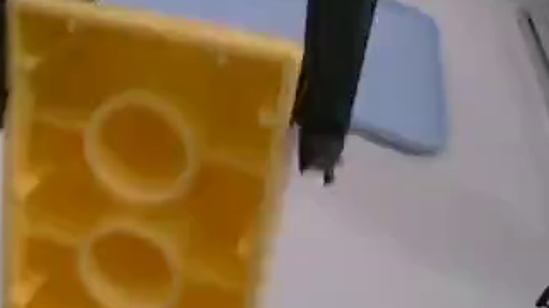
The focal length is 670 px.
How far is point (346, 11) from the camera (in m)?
0.068
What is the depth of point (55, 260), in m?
0.085
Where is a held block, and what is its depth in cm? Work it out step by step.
Pixel: (139, 195)
Endpoints: (4, 179), (274, 230)
Size in pixels = √((274 - 4)² + (230 - 179)²) = 275 px
Real size ≈ 3.3 cm
Distance = focal length · real size / size in pixels = 670 · 3.3 / 275 = 8.0 cm
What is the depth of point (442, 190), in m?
0.506
